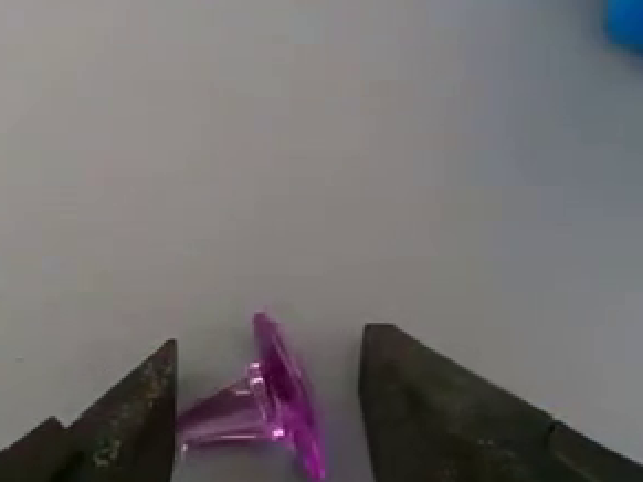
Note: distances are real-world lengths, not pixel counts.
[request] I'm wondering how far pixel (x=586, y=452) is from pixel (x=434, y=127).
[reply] roughly 5.8 centimeters
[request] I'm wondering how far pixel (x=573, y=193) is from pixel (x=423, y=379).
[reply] roughly 4.4 centimeters
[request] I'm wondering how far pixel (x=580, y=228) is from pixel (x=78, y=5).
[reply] roughly 8.6 centimeters
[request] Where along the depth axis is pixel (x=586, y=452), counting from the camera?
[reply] Its depth is about 7.3 centimeters.
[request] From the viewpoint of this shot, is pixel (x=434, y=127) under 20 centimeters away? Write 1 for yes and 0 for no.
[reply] 1
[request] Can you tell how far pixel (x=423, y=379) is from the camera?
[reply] It's roughly 8.9 centimeters from the lens.
